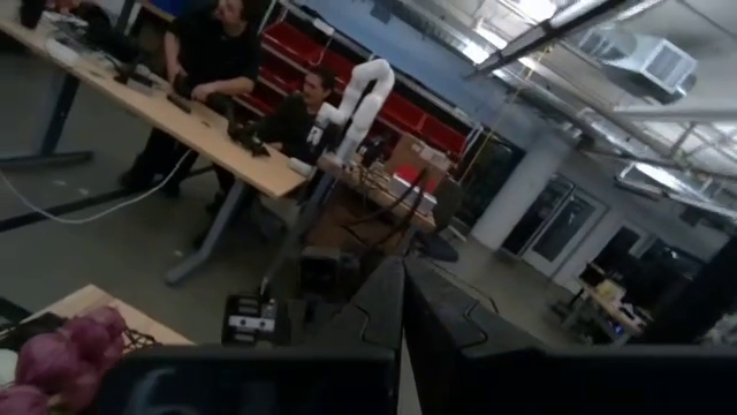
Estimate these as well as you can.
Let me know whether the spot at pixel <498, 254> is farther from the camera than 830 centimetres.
No.
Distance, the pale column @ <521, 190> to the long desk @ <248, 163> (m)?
4.203 metres.
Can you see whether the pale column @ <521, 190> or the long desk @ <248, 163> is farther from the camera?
The pale column.
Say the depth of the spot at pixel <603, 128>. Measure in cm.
473.8 centimetres.
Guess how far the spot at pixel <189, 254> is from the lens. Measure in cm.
226.3 centimetres.
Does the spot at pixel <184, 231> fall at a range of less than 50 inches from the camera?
No.
